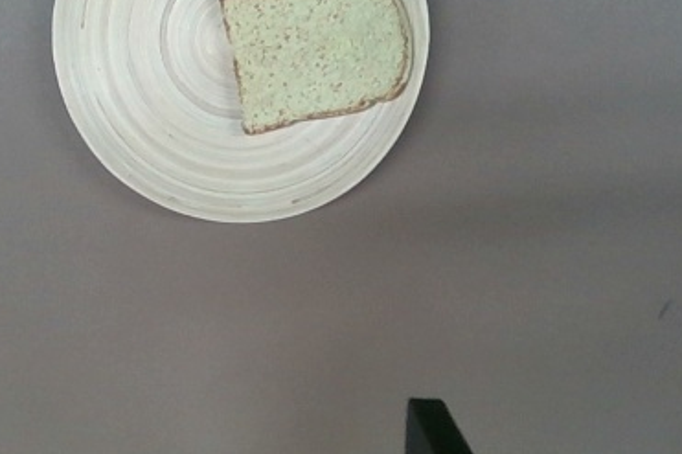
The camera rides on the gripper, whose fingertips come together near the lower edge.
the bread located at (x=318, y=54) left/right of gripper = right
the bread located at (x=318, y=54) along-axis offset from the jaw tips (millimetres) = 421
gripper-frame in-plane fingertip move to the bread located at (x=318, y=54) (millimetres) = right by 72, then up by 120
